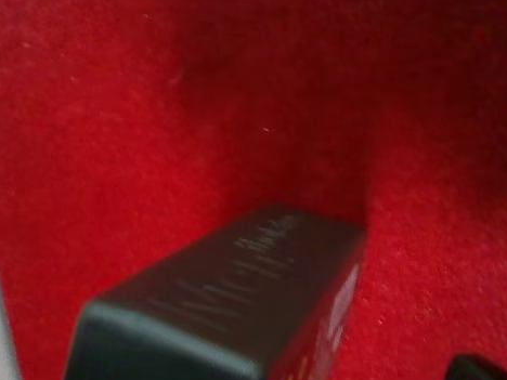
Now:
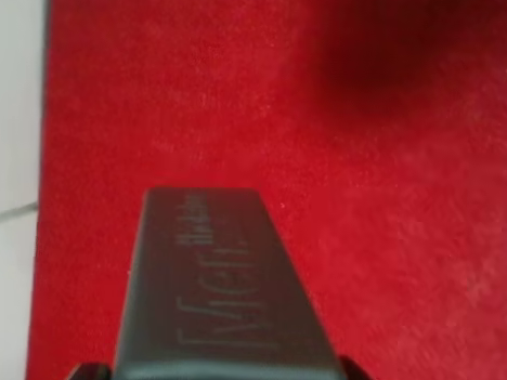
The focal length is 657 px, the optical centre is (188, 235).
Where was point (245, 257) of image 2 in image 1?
moved
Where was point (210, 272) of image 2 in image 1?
moved
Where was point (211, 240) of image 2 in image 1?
moved
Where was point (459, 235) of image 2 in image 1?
out of view
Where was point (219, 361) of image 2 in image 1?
moved
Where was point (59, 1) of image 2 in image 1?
[14, 308]
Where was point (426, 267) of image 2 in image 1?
out of view
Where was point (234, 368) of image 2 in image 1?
moved
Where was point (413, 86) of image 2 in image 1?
out of view
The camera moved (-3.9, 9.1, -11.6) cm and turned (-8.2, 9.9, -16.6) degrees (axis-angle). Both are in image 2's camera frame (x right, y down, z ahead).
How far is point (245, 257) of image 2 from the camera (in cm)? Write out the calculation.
In image 1: it moved, so can't triangulate
Estimated depth ≈ 13.6 cm
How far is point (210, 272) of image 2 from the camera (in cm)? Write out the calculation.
In image 1: it moved, so can't triangulate
Estimated depth ≈ 12.7 cm
